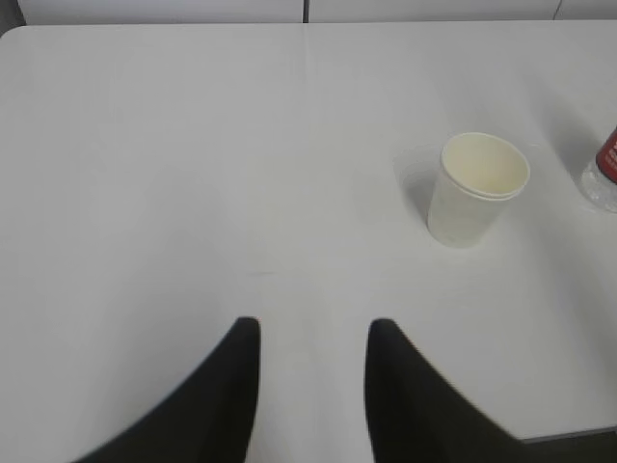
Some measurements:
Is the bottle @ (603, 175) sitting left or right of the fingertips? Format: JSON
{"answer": "right"}
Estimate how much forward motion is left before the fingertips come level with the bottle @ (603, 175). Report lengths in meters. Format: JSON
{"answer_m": 0.334}
